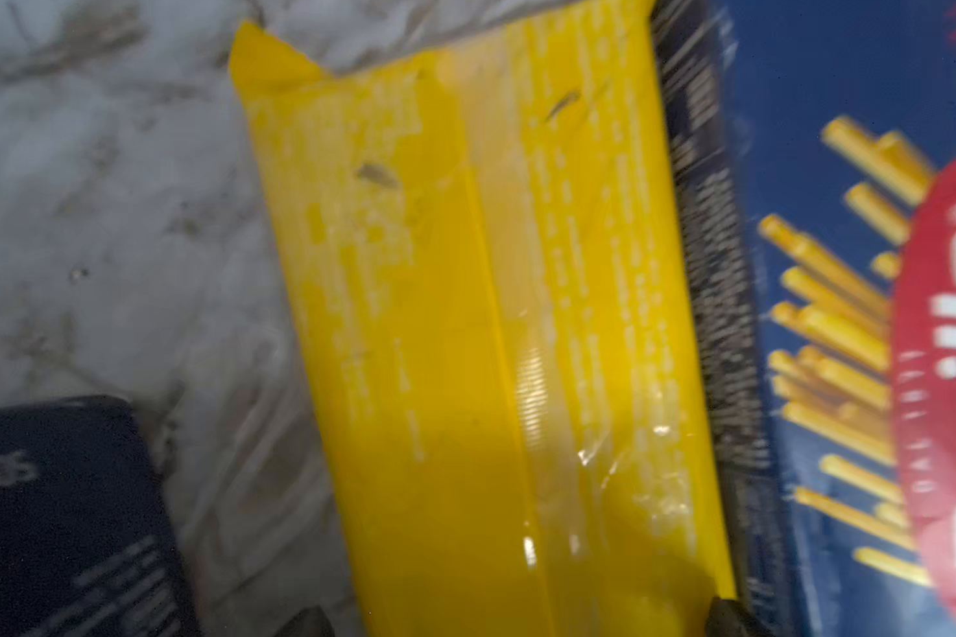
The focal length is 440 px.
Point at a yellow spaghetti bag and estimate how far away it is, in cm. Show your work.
Pixel: (469, 189)
Edge pixels: (315, 407), (696, 359)
Size in the image = sqrt((696 - 315)^2 + (407 - 359)^2) = 384 px
Actual size ≈ 7.2 cm
Depth = focal length * actual size / size in the image = 440 * 7.2 / 384 = 8.2 cm
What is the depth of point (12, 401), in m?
0.095
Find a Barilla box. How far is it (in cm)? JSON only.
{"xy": [862, 148], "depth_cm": 7.6}
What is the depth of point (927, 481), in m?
0.077
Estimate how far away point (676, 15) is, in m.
0.082
